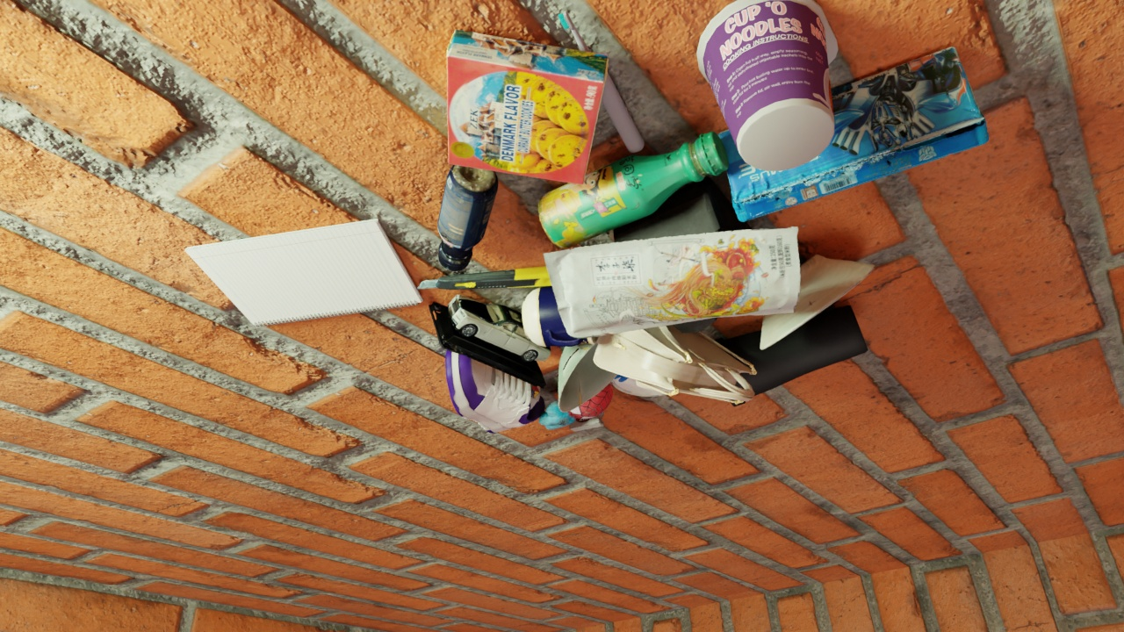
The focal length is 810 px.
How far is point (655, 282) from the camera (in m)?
0.870
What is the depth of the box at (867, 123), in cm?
81.4
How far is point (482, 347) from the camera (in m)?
1.096
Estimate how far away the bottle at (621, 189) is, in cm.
87.1
